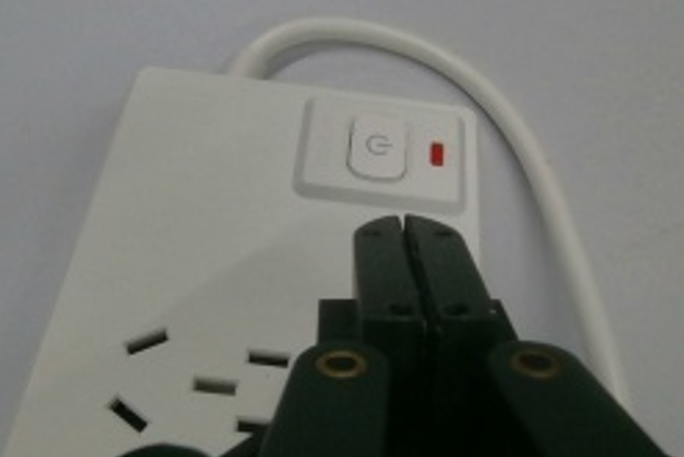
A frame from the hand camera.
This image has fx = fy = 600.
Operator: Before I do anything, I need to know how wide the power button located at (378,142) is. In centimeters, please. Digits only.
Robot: 1.3
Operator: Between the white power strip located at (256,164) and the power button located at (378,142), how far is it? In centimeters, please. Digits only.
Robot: 2.9
